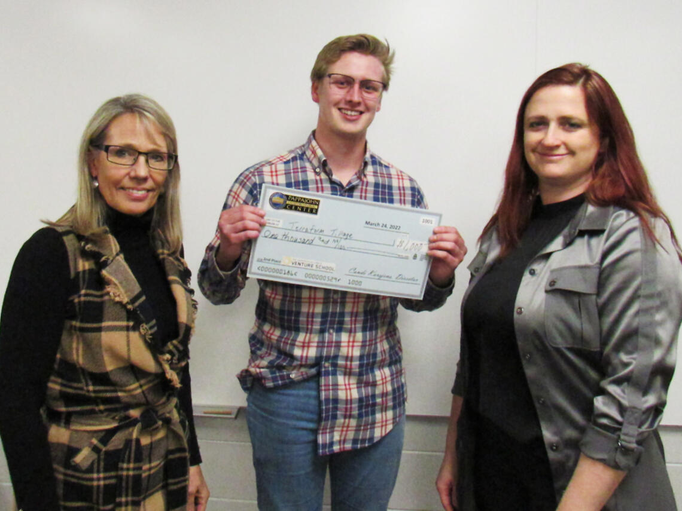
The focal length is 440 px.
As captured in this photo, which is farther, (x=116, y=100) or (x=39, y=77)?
(x=39, y=77)

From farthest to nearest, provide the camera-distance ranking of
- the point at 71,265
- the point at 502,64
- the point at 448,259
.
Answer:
the point at 502,64 → the point at 448,259 → the point at 71,265

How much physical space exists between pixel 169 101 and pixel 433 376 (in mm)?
1351

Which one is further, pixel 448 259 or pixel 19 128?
pixel 19 128

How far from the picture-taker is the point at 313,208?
1.06m

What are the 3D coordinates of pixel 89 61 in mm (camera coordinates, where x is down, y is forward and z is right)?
(-675, 1532, -876)

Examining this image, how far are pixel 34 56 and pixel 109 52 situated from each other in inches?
10.6

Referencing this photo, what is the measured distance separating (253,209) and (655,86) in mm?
1385

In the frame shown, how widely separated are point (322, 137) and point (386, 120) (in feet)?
1.33

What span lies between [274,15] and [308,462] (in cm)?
141

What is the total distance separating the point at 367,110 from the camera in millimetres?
1154

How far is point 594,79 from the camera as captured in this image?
3.11 ft

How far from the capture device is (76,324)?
0.90 meters

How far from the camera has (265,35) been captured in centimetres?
149

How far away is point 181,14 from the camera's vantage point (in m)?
1.50

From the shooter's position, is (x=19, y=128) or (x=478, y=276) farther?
(x=19, y=128)

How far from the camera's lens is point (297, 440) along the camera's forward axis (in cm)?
115

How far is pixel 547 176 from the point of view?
99 cm

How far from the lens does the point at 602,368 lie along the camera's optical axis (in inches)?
35.6

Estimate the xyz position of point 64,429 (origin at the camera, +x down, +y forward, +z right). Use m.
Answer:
(0.36, 0.92, -0.58)

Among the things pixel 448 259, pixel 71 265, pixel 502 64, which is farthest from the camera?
pixel 502 64

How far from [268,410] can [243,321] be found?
19.5 inches

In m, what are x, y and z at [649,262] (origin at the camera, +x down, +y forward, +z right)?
(0.01, 0.84, 0.59)
